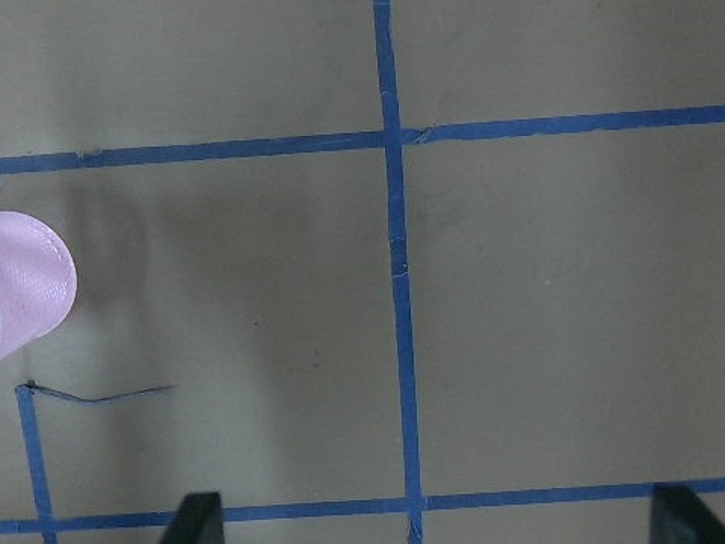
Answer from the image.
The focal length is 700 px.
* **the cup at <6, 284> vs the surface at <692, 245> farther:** The surface at <692, 245>
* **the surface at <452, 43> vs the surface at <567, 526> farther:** The surface at <567, 526>
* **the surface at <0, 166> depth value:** 16.9 inches
